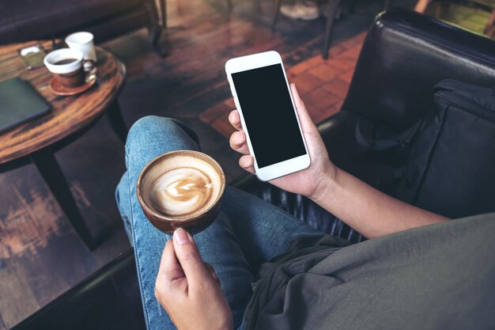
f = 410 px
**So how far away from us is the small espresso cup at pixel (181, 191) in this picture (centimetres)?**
45.5 centimetres

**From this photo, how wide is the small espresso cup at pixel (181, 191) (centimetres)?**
9.8 centimetres

